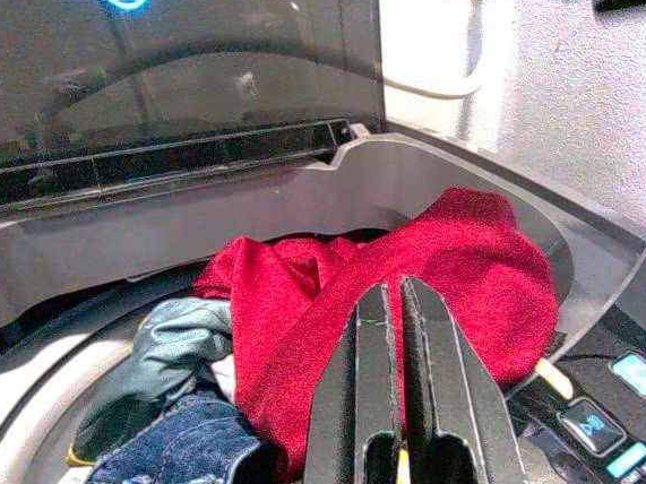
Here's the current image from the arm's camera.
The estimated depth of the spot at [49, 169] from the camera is 33.4 cm.
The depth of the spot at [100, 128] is 36.5 cm.
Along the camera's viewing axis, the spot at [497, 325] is 16.6 cm out.
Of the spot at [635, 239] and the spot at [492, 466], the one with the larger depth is the spot at [635, 239].
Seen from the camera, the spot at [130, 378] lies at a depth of 26.9 cm.
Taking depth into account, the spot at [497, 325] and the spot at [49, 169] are 31.9 cm apart.
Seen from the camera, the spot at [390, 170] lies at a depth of 41.7 cm.
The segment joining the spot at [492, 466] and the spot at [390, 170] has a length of 36.9 cm.
